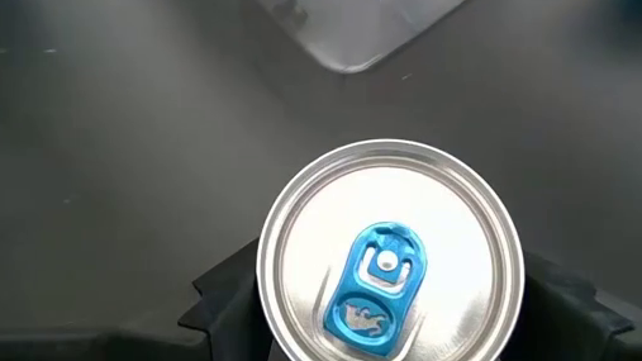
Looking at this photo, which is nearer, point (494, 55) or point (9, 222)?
point (9, 222)

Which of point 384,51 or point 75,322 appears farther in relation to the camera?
point 384,51

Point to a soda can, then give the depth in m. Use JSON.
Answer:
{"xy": [390, 276], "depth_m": 0.076}

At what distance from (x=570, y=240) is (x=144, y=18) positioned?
1.107 ft

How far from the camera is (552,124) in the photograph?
0.288 metres

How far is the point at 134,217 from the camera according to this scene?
0.253m

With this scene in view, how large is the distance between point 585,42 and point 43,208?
0.406 metres

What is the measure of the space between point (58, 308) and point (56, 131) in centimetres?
11.4

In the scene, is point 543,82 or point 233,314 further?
point 543,82

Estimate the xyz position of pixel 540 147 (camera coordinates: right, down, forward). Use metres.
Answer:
(0.154, -0.023, 0.281)

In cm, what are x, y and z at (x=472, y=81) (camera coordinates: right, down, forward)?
(11.3, -7.3, 30.0)

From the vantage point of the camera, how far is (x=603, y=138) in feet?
0.935

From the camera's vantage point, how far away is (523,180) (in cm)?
27.0

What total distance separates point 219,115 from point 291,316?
0.226 meters

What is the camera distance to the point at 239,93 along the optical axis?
28.9 centimetres

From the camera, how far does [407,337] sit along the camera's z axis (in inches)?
2.90

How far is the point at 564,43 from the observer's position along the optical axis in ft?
1.041

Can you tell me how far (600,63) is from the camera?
0.311 meters
